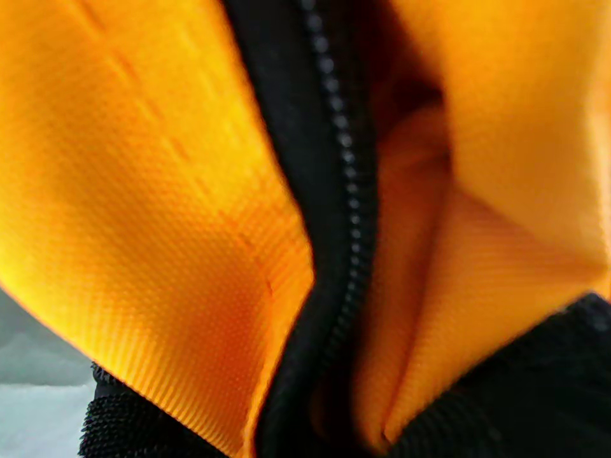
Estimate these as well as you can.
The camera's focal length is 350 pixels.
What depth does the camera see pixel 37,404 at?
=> 458 millimeters
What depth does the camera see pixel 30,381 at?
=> 455 millimeters
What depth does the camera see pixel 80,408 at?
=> 492 millimeters
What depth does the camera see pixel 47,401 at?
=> 466 millimeters
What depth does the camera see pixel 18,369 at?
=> 449 millimeters
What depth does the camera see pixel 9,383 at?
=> 442 millimeters
